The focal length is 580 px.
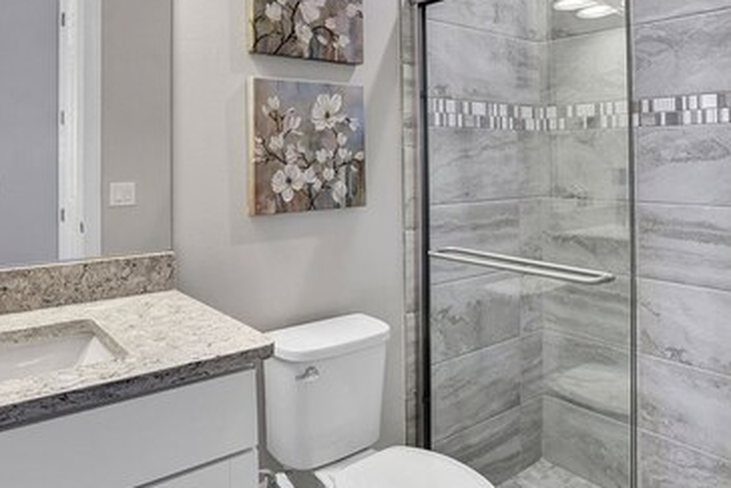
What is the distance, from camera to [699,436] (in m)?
2.10

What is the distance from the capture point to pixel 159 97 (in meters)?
1.51

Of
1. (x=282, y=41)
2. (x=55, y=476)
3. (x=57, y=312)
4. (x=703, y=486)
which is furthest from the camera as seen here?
(x=703, y=486)

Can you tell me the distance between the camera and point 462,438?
2174 mm

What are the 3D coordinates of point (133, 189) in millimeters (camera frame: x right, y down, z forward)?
(-607, -146, 1496)

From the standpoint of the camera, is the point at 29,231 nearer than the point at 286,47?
Yes

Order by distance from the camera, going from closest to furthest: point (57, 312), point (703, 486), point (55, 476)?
point (55, 476)
point (57, 312)
point (703, 486)

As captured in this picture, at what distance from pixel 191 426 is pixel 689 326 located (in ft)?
5.82

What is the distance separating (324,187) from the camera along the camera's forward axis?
1831mm

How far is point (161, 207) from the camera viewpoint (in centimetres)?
154

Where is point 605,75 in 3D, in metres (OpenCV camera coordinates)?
(0.70, -0.50, 1.64)

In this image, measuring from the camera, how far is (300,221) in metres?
1.82

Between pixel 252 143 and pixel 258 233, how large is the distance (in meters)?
0.27

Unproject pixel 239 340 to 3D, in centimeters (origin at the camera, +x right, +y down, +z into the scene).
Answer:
(-24, 18, 114)

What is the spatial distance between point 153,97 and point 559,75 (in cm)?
121

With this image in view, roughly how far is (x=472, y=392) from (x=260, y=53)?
1401 mm

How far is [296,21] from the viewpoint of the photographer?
1.70 meters

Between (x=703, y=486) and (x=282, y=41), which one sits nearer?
(x=282, y=41)

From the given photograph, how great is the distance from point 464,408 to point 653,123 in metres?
1.25

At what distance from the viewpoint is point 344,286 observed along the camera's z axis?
76.6 inches

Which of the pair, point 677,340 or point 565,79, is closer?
point 565,79

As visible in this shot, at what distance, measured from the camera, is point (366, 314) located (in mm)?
2000

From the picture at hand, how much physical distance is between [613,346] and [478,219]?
58cm
